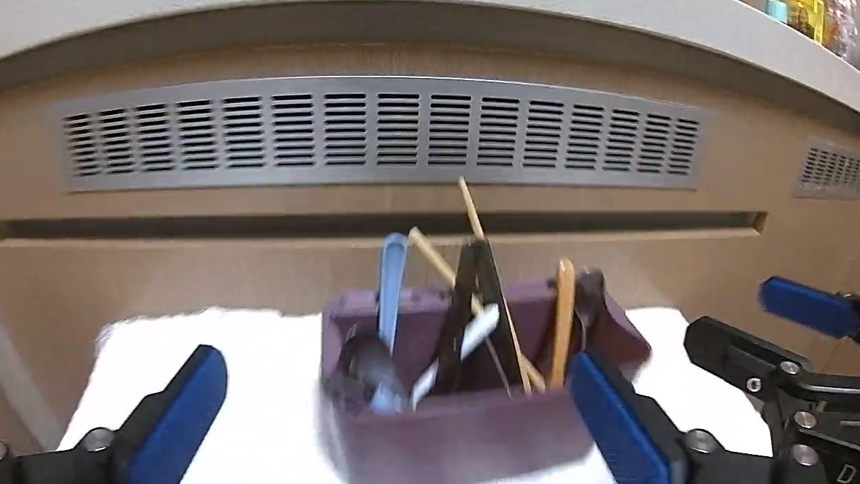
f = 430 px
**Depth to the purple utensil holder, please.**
20.8 cm

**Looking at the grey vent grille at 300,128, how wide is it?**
7.8 cm

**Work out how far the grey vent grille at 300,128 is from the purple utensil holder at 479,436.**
23.3 cm

